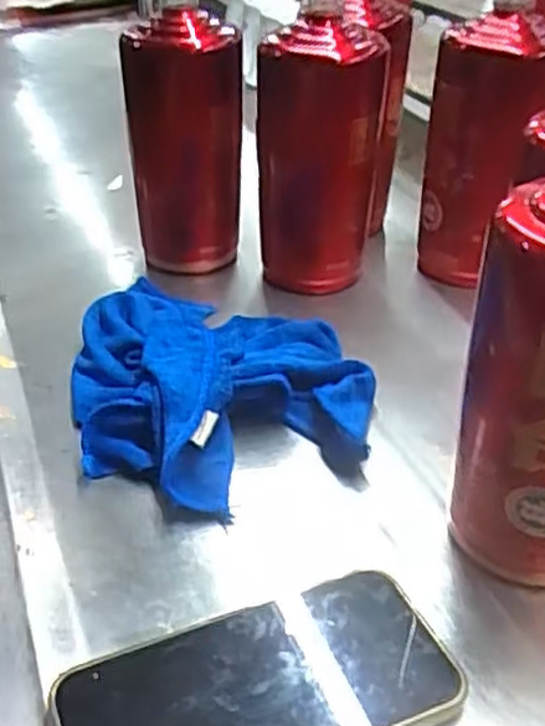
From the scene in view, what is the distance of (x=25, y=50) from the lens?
115.4cm

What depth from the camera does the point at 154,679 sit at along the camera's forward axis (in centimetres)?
33.0

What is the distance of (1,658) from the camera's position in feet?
1.146

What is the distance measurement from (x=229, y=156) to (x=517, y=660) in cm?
42.6

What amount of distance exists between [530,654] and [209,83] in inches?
16.32

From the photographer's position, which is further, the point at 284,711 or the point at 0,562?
the point at 0,562

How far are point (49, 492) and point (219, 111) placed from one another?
12.18 inches

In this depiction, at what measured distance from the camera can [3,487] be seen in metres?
0.432

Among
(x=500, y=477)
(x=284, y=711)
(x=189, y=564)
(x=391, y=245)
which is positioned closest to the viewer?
(x=284, y=711)

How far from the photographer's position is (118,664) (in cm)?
33.6

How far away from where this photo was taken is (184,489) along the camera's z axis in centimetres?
42.4

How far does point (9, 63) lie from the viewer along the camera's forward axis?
44.06 inches

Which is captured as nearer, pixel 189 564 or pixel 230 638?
pixel 230 638

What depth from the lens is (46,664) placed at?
1.127 feet

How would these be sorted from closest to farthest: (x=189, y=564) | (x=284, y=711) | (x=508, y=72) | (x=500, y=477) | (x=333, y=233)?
(x=284, y=711)
(x=500, y=477)
(x=189, y=564)
(x=508, y=72)
(x=333, y=233)

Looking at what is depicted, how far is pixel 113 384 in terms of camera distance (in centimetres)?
49.4

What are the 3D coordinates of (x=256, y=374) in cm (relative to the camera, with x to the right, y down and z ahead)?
(-1.0, 0.7, 47.3)

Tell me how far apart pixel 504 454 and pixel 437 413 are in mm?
144

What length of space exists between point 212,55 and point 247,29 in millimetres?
499

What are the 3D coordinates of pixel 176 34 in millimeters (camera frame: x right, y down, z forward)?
(-62, -210, 532)

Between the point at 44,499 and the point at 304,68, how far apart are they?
319 millimetres

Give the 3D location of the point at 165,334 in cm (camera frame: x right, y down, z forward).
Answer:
(-6.7, -1.8, 51.2)

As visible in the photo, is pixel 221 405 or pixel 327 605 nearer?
pixel 327 605
